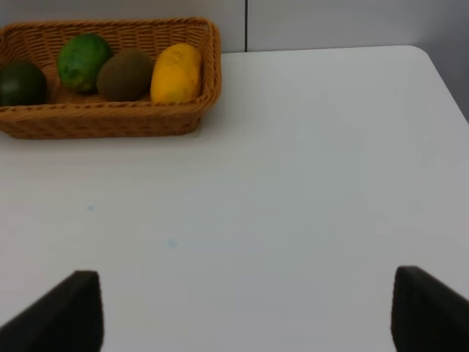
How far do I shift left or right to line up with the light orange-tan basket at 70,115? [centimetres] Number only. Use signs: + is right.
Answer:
-17.7
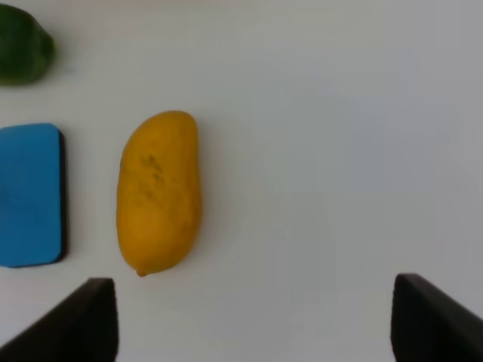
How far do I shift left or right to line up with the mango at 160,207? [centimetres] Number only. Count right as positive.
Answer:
-5.9
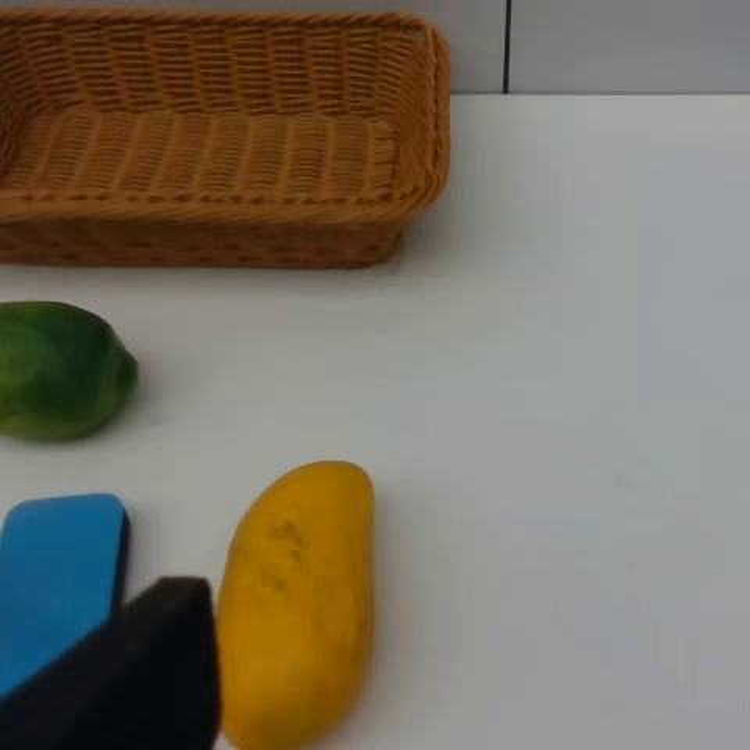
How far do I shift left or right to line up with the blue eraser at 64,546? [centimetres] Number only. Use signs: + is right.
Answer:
-18.7
